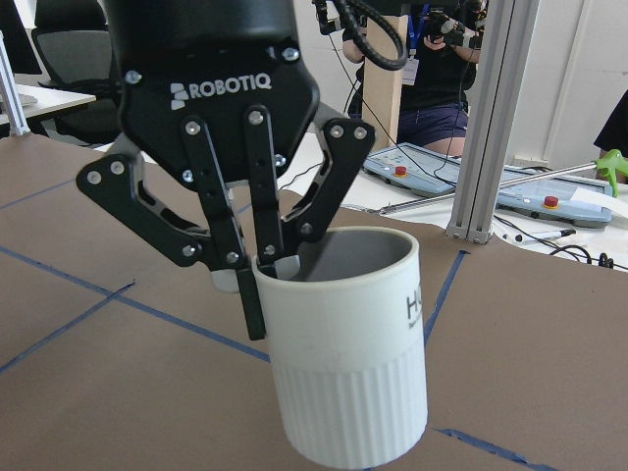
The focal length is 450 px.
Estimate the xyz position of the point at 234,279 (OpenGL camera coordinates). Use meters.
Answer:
(-0.038, -0.021, -0.213)

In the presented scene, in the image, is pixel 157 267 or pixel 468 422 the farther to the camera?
pixel 157 267

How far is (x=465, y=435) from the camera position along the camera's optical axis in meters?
0.43

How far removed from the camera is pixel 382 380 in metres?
0.22

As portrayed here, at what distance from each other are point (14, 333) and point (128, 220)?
0.47 meters

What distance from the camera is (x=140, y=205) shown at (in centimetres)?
19.6

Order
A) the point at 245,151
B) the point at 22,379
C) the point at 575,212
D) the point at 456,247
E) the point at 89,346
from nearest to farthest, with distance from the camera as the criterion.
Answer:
the point at 245,151, the point at 22,379, the point at 89,346, the point at 456,247, the point at 575,212

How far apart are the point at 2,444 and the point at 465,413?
440 mm

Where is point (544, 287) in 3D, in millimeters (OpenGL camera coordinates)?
(323, -75, -641)

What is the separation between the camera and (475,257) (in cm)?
70.6

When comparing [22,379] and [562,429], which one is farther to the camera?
[22,379]

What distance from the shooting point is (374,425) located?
0.731ft

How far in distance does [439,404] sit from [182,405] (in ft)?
0.85

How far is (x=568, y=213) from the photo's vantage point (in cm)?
100.4

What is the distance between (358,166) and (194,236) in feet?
0.26

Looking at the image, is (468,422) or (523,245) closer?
(468,422)

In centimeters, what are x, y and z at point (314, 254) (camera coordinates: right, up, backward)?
(0.0, -1.1, -24.4)

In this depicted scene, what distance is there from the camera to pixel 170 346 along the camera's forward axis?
0.53m

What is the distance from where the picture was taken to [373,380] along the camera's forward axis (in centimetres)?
21.5

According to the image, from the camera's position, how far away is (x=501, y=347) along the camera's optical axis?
1.754 feet

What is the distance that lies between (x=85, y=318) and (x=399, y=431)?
0.48 metres

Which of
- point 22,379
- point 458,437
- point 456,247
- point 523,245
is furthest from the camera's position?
point 523,245

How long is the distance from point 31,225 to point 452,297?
2.315ft
